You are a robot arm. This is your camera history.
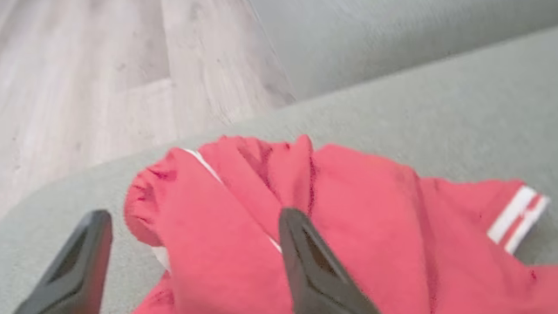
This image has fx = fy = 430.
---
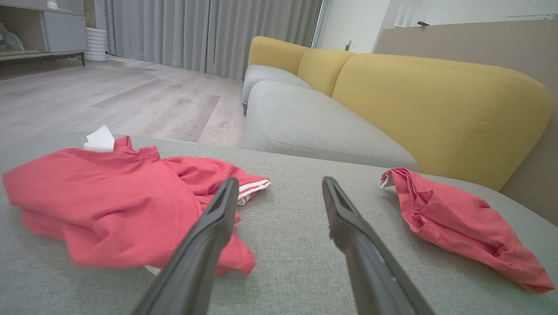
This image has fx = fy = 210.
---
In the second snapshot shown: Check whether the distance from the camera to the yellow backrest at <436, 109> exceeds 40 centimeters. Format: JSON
{"estimate": true}
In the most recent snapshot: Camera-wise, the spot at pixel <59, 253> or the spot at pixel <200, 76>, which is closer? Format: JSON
{"estimate": "spot at pixel <59, 253>"}
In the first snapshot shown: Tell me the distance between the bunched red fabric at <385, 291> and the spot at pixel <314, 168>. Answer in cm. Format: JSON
{"estimate_cm": 7.6}
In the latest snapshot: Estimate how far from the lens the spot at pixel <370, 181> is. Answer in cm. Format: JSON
{"estimate_cm": 37.7}
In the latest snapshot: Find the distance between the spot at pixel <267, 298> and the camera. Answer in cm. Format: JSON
{"estimate_cm": 16.4}
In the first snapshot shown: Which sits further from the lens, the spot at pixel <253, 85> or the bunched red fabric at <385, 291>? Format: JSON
{"estimate": "spot at pixel <253, 85>"}
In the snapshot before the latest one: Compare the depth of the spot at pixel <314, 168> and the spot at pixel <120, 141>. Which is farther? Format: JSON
{"estimate": "spot at pixel <120, 141>"}
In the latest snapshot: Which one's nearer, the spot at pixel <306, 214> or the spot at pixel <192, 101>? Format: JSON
{"estimate": "spot at pixel <306, 214>"}
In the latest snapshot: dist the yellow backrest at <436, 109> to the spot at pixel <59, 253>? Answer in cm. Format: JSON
{"estimate_cm": 95.0}
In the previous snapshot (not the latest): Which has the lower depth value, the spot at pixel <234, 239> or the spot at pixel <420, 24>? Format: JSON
{"estimate": "spot at pixel <234, 239>"}
